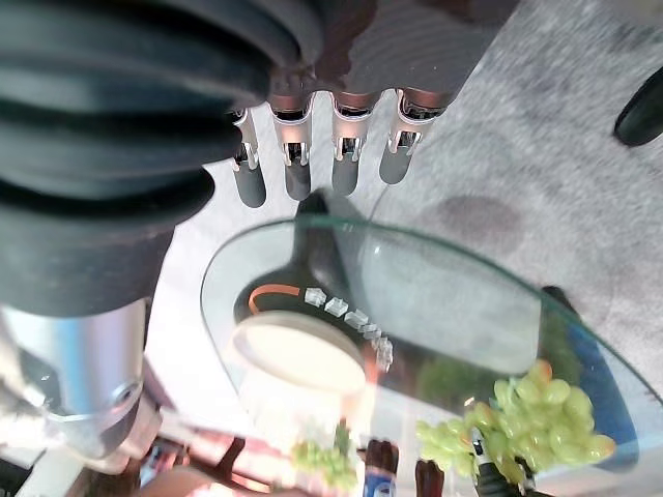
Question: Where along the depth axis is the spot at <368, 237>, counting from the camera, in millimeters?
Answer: 320 mm.

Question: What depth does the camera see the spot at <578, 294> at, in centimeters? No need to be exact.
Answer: 78 cm.

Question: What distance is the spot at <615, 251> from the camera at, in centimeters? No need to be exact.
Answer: 68 cm.

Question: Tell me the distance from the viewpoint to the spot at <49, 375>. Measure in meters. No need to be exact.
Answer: 0.06 m.

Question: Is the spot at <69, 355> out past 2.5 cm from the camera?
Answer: Yes.

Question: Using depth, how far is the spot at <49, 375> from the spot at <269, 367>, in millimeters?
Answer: 460 mm.

